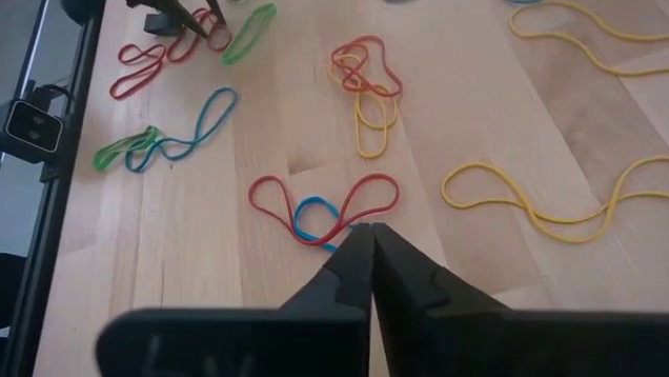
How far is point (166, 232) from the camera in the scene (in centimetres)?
27.8

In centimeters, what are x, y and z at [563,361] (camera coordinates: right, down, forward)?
(2.4, 1.8, 3.5)

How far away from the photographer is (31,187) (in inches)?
13.54

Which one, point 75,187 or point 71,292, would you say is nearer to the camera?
point 71,292

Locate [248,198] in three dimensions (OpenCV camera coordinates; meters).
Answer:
(-0.067, 0.008, 0.268)

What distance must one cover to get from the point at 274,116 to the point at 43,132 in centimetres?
24.2

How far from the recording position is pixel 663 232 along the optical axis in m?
0.18

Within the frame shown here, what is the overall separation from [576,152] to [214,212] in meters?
0.26

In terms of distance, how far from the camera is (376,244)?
8.9 centimetres

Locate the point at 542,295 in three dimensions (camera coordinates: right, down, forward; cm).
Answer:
(11.4, 5.9, 18.7)

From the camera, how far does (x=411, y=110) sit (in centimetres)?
25.8

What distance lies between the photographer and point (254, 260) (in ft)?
0.81

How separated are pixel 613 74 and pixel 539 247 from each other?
0.431 feet

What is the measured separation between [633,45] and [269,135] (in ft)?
0.88

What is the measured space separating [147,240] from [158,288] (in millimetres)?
44

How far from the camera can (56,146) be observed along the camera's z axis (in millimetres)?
345

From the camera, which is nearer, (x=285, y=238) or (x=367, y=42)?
(x=285, y=238)

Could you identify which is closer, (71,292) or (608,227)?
(608,227)

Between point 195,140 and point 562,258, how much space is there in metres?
0.29

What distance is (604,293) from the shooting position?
17.9cm

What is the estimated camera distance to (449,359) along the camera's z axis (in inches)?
1.99

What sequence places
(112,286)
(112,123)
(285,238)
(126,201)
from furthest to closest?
(112,123) → (126,201) → (112,286) → (285,238)

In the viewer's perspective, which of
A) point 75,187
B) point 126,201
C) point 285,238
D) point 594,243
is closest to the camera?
point 594,243
